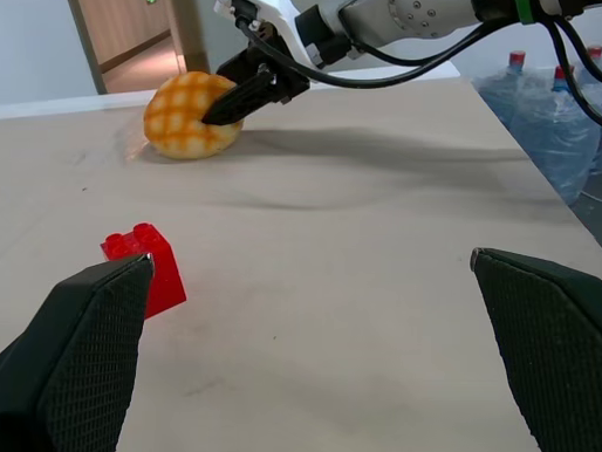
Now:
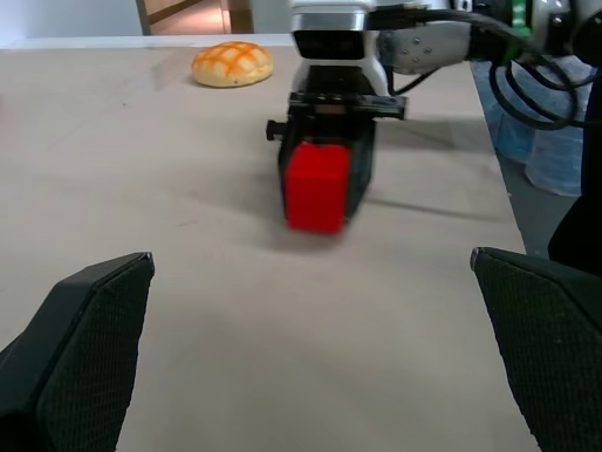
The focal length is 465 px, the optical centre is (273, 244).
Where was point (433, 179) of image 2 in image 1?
hidden
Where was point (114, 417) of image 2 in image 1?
on the gripper
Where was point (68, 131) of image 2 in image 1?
[12, 236]
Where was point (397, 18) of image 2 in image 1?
moved
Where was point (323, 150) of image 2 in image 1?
moved
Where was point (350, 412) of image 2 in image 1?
out of view
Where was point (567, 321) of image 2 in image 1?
on the gripper
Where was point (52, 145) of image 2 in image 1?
out of view
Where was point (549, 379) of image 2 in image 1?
on the gripper
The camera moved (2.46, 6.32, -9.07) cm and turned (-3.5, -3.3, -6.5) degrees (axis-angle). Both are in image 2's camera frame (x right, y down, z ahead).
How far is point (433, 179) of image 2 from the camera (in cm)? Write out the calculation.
Match in image 1: hidden, so can't triangulate
Estimated depth ≈ 33.0 cm
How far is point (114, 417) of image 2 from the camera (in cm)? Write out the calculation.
Match in image 1: it moves with the camera, so can't triangulate
Estimated depth ≈ 7.7 cm
